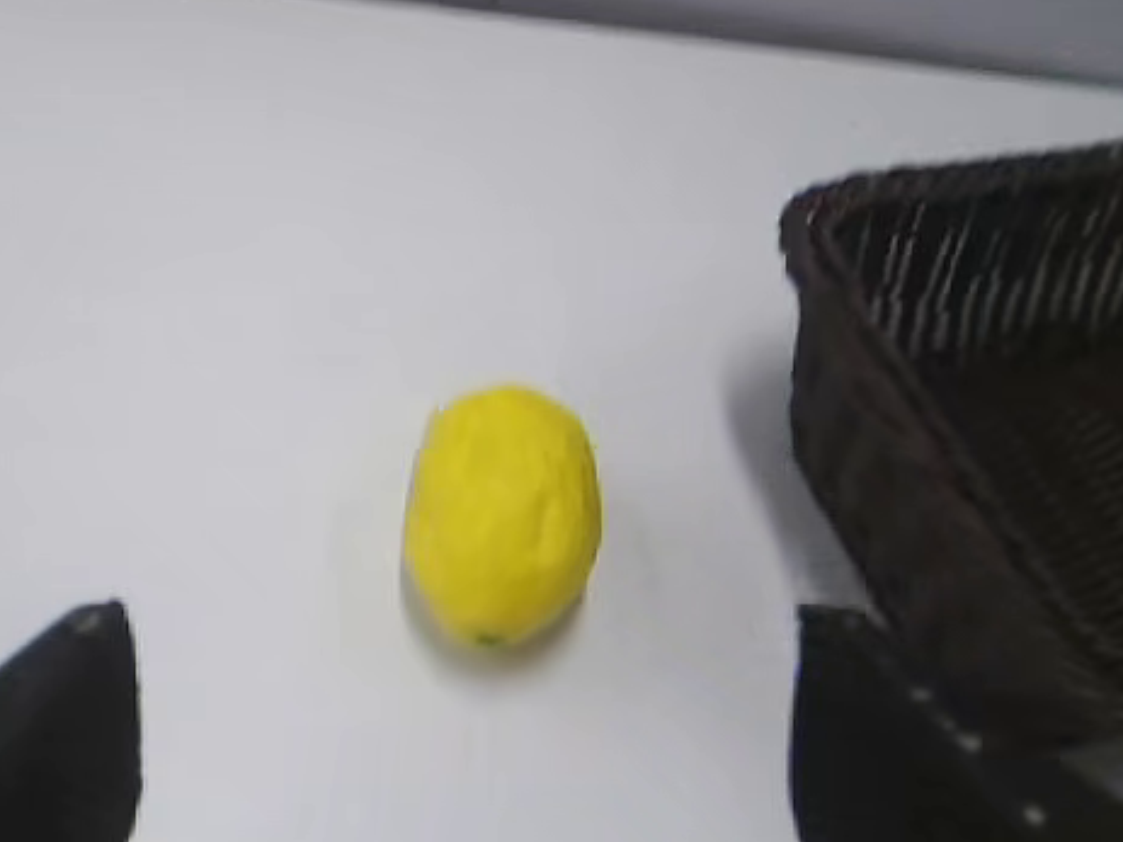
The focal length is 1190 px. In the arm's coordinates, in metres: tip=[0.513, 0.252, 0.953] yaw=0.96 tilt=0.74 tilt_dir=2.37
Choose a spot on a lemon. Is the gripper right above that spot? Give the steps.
Lemon: at (505, 515)
Going straight down, the gripper lands at: (333, 785)
Error right in the image: about 0.040 m
Error up in the image: about 0.066 m
Image right, in the arm's axes = (cos(yaw), sin(yaw)) = (cos(0.96), sin(0.96)) = (0.574, 0.819)
Image up, in the arm's axes = (-sin(yaw), cos(yaw)) = (-0.819, 0.574)
Move = error right * image right + error up * image up = 0.040 * (0.574, 0.819) + 0.066 * (-0.819, 0.574) = (-0.031, 0.071) m
Goal = tip + move = (0.513, 0.252) + (-0.031, 0.071) = (0.482, 0.323) m
Length of the move = sqrt((-0.031)^2 + 0.071^2) = 0.077 m
Lined up (within 0.02 m)? 0.077 >= 0.02, so no
